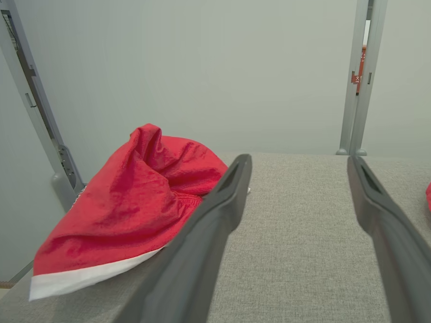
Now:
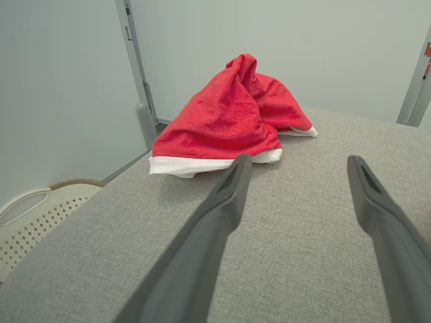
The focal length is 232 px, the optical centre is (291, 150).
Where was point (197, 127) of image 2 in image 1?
[85, 229]
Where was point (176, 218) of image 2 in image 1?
out of view
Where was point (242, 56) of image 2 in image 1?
[140, 129]
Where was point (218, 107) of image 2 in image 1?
[109, 198]
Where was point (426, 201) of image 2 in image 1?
[367, 250]
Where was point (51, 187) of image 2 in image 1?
out of view
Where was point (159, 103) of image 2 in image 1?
[81, 166]
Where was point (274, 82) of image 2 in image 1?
[189, 145]
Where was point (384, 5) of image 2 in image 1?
[304, 42]
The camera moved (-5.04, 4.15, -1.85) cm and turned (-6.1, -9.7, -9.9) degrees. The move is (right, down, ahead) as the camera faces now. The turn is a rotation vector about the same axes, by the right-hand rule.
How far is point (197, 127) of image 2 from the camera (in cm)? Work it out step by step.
Same point in image 1: (85, 229)
Lens distortion: too large to triangulate
Estimated depth ≈ 24.2 cm
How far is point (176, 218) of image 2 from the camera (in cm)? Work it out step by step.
Same point in image 1: out of view, so can't triangulate
Estimated depth ≈ 23.8 cm
